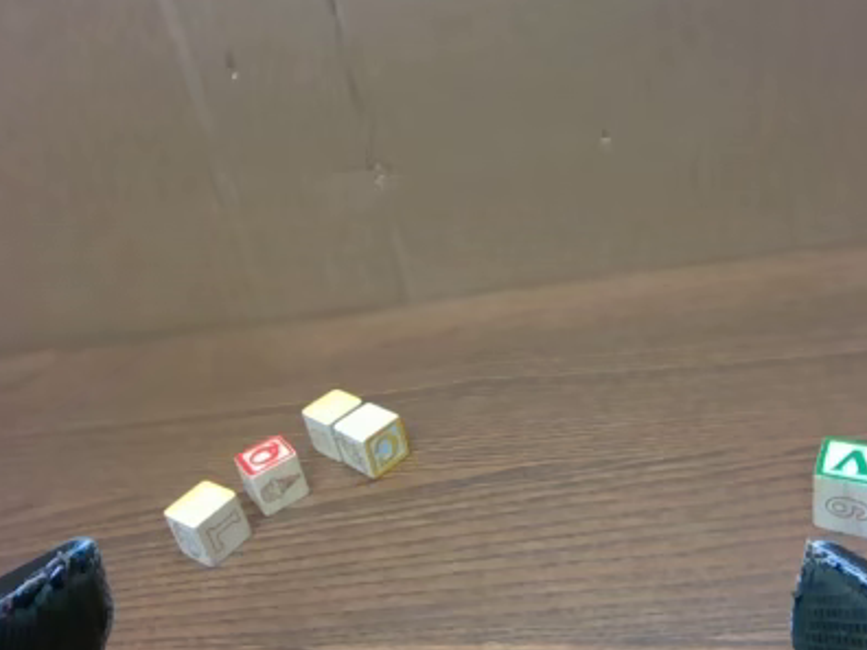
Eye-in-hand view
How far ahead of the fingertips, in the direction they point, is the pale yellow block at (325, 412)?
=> ~0.316 m
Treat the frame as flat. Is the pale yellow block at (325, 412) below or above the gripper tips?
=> above
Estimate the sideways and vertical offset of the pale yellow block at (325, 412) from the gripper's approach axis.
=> 0.080 m to the left and 0.172 m down
